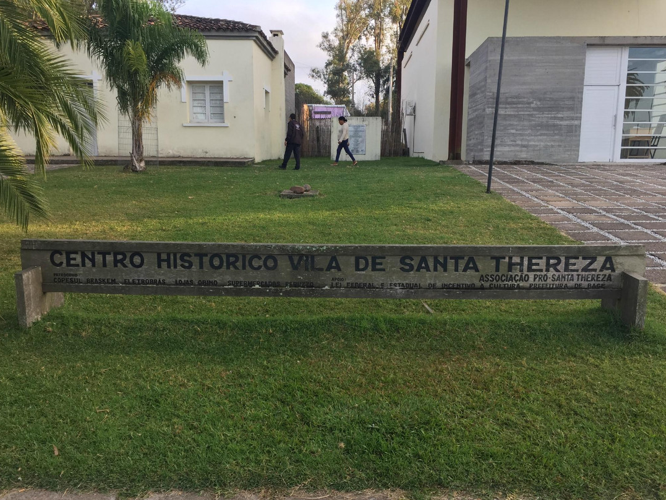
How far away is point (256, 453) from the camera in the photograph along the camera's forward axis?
2.58 meters

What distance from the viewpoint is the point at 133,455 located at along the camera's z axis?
2568 millimetres

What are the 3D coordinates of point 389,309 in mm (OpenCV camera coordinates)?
(493, 517, 4594)

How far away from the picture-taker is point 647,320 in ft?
13.2

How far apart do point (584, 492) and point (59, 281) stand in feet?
11.9

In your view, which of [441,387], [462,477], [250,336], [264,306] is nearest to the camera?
[462,477]

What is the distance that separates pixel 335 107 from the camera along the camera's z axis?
105 ft

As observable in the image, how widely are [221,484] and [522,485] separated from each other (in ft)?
4.45

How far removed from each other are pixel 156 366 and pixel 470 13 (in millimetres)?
16730

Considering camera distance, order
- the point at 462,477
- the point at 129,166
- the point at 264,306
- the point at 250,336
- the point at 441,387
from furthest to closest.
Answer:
the point at 129,166
the point at 264,306
the point at 250,336
the point at 441,387
the point at 462,477

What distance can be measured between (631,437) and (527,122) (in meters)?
13.8

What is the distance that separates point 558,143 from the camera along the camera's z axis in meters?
15.2

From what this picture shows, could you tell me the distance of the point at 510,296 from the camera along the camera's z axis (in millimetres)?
3800

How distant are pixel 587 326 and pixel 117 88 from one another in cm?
1263

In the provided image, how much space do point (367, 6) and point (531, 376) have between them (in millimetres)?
45927

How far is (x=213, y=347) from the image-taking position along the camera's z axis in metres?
3.77

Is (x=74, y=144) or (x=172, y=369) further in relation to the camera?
(x=74, y=144)

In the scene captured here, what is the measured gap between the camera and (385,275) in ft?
12.5

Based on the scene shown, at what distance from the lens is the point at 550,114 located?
15.1m

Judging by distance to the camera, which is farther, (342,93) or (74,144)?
(342,93)

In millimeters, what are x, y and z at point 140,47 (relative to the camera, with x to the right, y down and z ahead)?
(-4467, -4705, 12318)

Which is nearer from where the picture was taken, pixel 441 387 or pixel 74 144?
pixel 441 387

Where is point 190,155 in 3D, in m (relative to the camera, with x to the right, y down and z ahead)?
(-4.89, -3.25, 18.25)
